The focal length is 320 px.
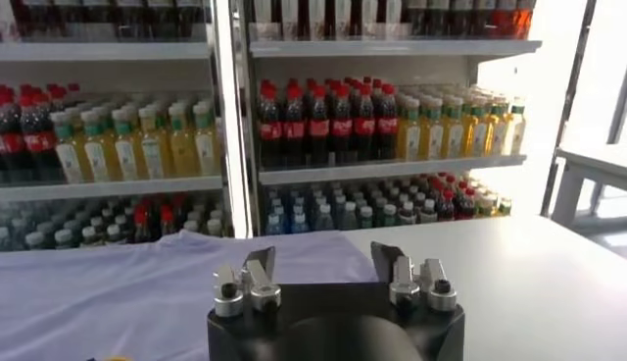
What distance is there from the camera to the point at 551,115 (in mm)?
1149

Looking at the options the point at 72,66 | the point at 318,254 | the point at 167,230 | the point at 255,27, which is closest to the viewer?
the point at 318,254

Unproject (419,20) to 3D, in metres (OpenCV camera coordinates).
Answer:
(0.307, -0.481, 0.949)

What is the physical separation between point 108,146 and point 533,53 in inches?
55.26

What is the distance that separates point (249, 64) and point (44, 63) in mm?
809

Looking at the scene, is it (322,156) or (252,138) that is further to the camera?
(322,156)

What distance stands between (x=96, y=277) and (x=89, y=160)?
671mm

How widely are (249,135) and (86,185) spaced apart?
0.476 metres

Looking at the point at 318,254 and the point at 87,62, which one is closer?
the point at 318,254

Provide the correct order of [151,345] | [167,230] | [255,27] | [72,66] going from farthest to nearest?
[72,66] → [167,230] → [255,27] → [151,345]

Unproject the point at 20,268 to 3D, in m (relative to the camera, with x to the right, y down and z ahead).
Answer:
(-0.355, 0.103, 0.381)

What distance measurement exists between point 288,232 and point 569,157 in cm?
84.5

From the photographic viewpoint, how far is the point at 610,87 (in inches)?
71.37

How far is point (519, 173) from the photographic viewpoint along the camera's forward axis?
1285 mm

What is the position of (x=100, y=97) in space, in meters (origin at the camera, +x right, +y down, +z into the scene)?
(-0.765, -0.297, 1.124)

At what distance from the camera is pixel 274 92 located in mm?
925

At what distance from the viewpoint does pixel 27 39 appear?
0.812 metres

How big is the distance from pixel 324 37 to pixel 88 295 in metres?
0.837

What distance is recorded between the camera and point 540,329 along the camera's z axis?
289mm

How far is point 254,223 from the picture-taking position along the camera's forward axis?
0.925 meters

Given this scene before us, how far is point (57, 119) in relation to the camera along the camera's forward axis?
0.851 meters

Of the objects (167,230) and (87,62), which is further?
(87,62)

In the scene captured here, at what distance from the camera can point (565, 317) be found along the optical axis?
303mm
